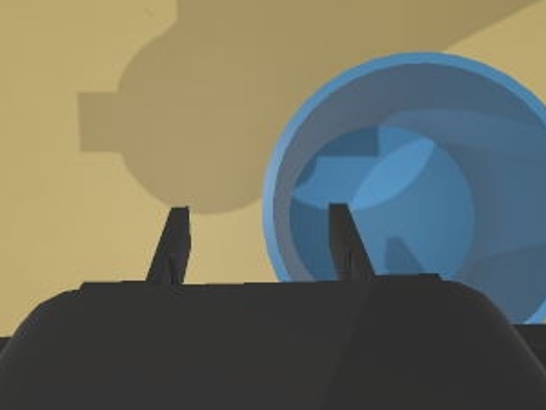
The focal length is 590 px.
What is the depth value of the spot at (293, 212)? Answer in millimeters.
248 mm
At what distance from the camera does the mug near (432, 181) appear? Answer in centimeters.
24.5 cm
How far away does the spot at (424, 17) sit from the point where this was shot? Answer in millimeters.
252 mm
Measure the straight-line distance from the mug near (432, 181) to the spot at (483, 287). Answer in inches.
2.3 in
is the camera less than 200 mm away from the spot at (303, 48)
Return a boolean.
False
